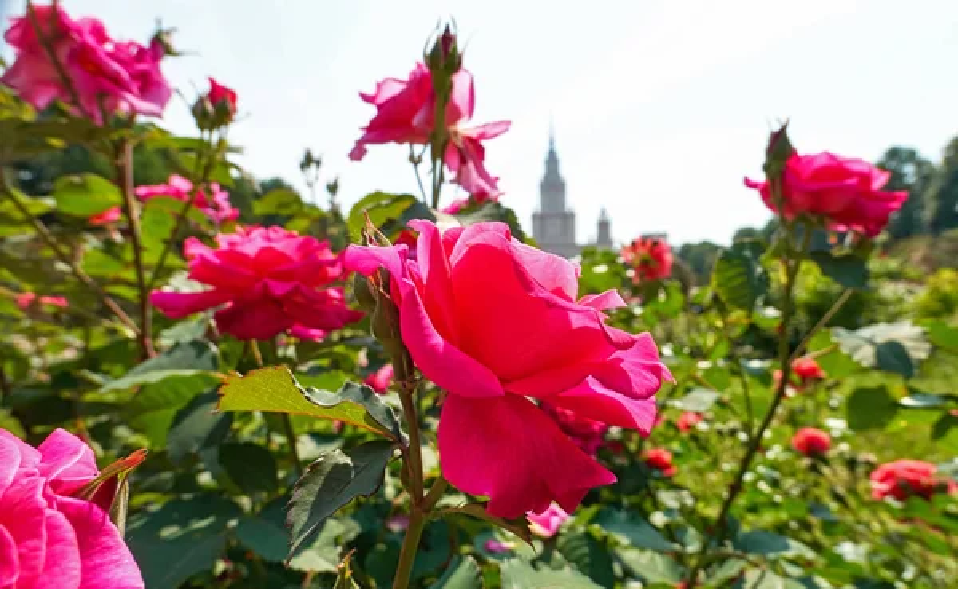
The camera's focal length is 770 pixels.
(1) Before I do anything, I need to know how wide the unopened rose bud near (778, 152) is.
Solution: 1.6 centimeters
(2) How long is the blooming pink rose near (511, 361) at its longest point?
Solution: 9.7 centimeters
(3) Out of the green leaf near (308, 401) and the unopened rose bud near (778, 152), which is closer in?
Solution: the green leaf
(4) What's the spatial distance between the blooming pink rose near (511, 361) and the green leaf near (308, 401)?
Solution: 6.3 centimeters
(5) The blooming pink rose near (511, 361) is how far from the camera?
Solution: 23.5 centimeters
